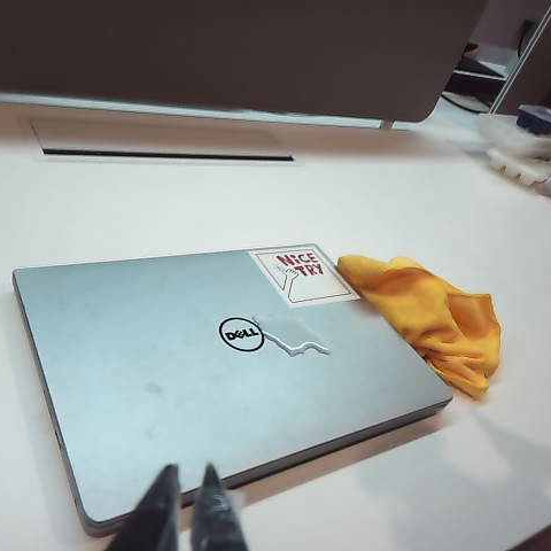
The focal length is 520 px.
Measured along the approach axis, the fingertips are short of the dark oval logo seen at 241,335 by 30 cm.
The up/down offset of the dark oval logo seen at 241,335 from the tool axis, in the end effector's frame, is 18 cm down.
